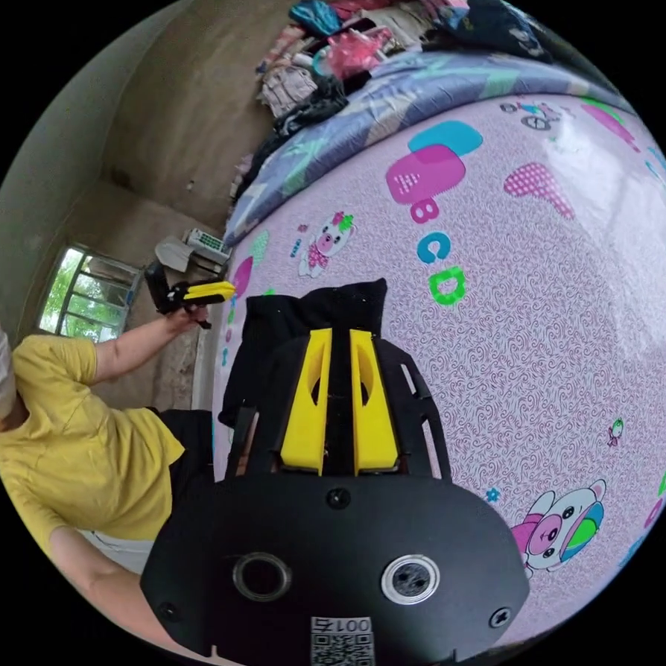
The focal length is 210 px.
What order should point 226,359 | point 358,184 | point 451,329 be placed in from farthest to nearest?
1. point 226,359
2. point 358,184
3. point 451,329

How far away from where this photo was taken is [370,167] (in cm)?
32.6

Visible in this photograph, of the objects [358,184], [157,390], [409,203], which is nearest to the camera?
[409,203]

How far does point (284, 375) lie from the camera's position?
0.088 m

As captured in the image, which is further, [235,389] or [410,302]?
[235,389]

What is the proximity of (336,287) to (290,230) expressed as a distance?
258 mm

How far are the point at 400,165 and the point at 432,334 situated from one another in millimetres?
294

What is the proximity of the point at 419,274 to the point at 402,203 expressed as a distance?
0.125m

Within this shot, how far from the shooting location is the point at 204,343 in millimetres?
2425

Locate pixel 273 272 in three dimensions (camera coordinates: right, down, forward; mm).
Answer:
(-129, -130, 436)

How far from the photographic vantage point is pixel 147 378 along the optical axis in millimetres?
1829

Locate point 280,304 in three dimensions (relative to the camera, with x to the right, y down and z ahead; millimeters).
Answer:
(-85, -46, 337)

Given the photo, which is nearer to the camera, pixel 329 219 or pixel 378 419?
pixel 378 419

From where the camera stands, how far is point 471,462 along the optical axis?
0.141 metres

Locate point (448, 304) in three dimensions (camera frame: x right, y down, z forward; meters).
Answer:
(0.114, -0.029, 0.192)

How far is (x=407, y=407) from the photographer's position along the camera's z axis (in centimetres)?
7.4

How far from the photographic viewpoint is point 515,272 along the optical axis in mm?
152

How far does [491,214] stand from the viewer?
17.5cm

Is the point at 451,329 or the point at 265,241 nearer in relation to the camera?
the point at 451,329

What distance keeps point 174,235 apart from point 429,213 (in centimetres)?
328.3

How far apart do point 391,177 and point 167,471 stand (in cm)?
79.3

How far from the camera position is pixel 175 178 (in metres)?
1.871

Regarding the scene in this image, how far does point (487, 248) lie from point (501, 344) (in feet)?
0.330
